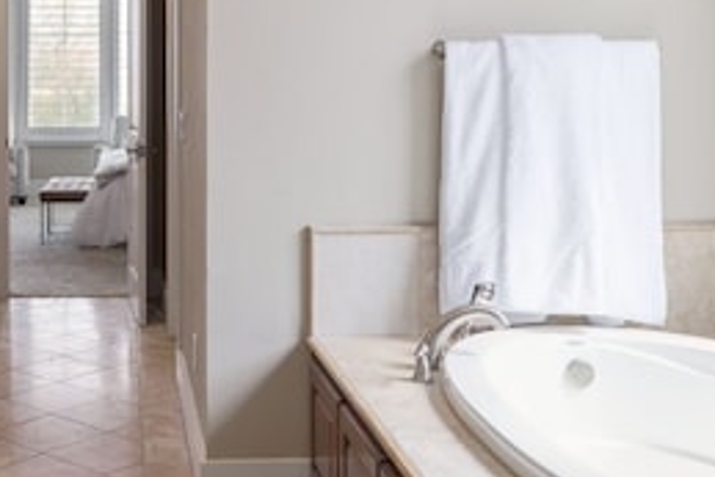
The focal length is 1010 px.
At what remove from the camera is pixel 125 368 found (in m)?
4.33

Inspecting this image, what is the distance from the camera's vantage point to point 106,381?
412 centimetres

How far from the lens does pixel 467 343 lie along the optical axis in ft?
8.17

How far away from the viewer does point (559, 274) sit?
9.41 ft

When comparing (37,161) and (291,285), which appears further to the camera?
(37,161)

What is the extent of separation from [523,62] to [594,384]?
0.83 metres

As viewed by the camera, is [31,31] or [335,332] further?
[31,31]

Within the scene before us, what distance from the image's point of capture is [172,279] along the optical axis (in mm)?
4545

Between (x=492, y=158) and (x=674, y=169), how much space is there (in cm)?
57

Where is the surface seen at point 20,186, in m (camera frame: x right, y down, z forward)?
(-3.33, -0.50, 9.67)

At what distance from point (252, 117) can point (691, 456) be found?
4.36 feet

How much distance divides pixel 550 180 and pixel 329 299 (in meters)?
0.66

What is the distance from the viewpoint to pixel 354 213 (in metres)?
2.86

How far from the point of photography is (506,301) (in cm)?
284

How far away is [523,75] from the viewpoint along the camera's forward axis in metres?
2.78

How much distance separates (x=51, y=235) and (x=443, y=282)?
5790mm

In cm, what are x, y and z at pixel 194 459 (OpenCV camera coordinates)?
(-51, 68, 318)

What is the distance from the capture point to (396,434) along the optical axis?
2.05 meters

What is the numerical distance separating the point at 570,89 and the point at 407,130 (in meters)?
0.43

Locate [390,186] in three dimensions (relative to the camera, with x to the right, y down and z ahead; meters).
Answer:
(0.08, -0.15, 2.88)
